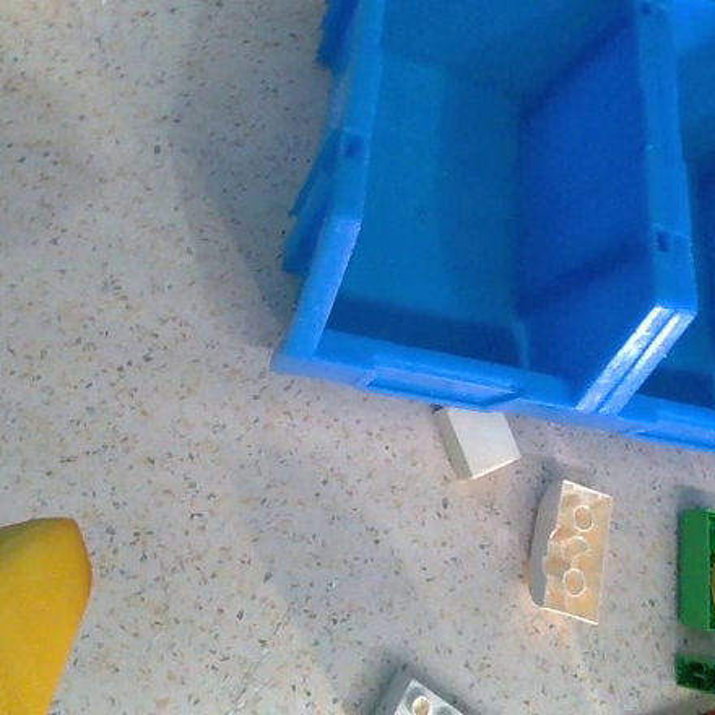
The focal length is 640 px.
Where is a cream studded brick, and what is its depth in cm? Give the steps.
Pixel: (567, 550)
Edge pixels: (561, 614), (577, 485)
Apparent span = sqrt((577 - 561)^2 + (614 - 485)^2) = 130 px
Physical span ≈ 6.4 cm
Distance = focal length * physical span / apparent span = 640 * 6.4 / 130 = 31.5 cm
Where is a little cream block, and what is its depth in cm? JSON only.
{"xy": [478, 439], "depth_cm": 32.4}
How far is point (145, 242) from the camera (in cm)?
30.7
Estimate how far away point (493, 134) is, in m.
0.404
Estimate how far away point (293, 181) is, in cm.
34.6
